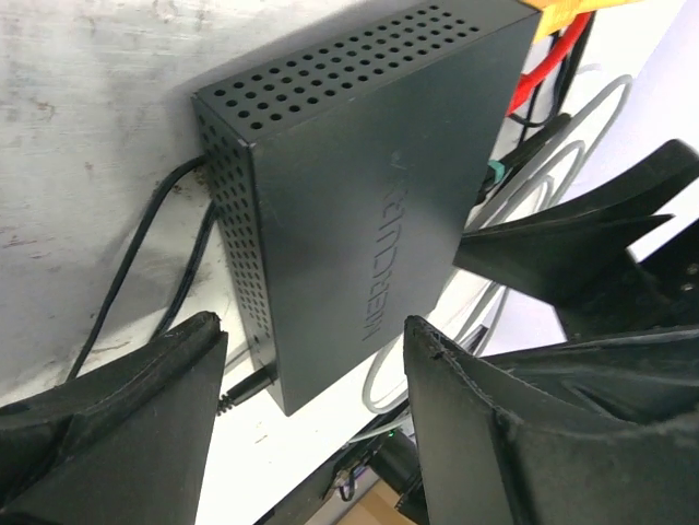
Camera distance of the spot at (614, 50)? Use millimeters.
386
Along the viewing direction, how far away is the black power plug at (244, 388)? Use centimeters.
19.5
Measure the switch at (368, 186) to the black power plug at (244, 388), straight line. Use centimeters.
10.7
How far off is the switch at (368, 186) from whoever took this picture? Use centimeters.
13.5
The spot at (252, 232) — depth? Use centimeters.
11.9
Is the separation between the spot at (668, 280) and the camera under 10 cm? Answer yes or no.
no
